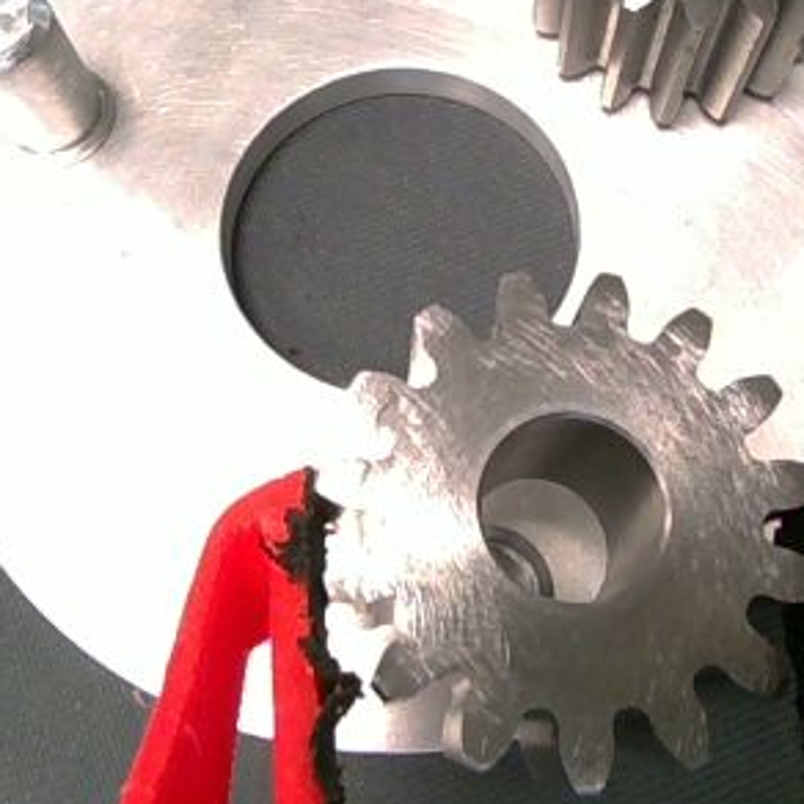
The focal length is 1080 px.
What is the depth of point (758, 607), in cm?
8.4
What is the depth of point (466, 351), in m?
0.087
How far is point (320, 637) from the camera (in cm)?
7.8
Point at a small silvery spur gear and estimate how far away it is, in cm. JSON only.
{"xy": [519, 455], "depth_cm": 9.1}
